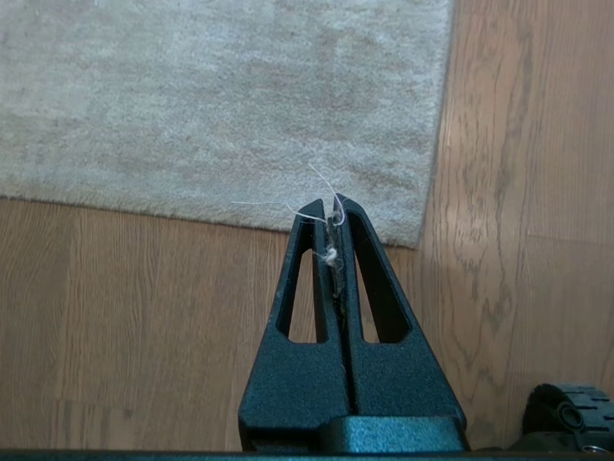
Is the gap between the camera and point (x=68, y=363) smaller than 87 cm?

yes

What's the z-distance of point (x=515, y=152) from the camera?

58.8 cm

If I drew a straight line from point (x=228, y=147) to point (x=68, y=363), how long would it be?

39.1 cm

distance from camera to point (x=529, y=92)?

59.0 cm

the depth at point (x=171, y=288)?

58.4 cm

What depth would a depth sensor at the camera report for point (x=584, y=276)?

58.6 cm

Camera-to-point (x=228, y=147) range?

57.8 cm

